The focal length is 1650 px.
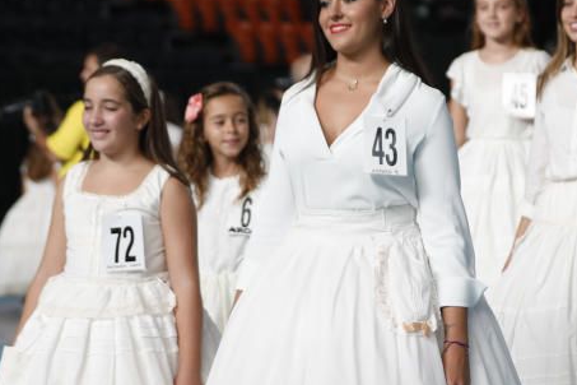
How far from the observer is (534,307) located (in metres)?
3.96

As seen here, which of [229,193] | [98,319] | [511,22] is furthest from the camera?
[511,22]

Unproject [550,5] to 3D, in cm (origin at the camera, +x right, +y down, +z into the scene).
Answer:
(247, -176, 1559)

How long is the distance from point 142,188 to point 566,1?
119cm

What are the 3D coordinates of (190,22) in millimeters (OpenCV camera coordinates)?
(-854, -1479, 14494)

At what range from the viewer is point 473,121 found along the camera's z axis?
608 cm

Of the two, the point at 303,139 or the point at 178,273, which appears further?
the point at 178,273

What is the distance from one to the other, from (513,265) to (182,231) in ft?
3.15

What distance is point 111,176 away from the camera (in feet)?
12.1

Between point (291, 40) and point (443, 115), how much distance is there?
38.1ft

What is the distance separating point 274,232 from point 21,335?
822 millimetres

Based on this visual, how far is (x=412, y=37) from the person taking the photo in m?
3.03

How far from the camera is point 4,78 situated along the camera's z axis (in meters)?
11.5

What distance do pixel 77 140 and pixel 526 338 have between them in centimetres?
374

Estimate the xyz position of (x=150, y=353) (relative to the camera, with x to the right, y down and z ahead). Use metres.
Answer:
(-0.29, 0.34, 3.47)

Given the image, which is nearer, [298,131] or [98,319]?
[298,131]

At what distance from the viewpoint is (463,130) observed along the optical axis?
615cm

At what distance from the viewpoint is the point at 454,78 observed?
20.0ft

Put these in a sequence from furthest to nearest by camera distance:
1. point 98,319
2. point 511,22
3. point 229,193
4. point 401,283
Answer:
point 511,22
point 229,193
point 98,319
point 401,283

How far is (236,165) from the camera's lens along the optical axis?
5041mm

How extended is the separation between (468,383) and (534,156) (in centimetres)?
146

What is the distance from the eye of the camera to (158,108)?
377cm

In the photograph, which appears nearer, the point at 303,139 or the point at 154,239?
the point at 303,139
